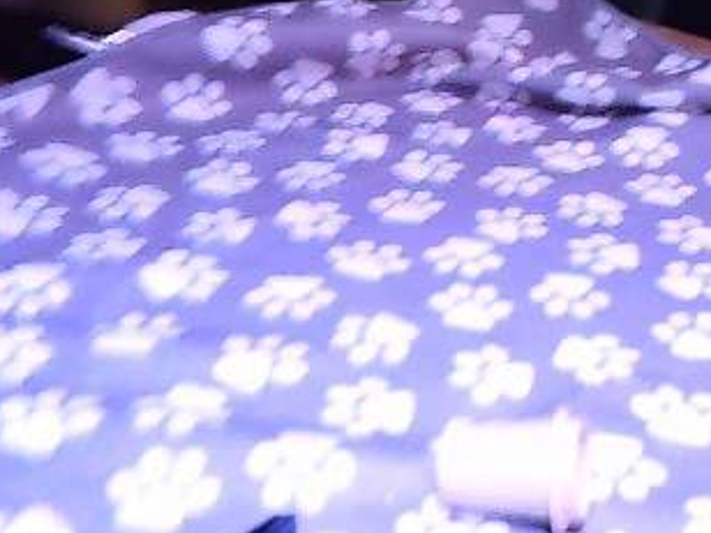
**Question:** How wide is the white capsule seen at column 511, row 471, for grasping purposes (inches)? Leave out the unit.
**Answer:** 1.2

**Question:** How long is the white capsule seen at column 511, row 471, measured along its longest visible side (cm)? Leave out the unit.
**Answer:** 4.6

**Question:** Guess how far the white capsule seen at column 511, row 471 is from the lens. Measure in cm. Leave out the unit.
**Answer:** 31.5

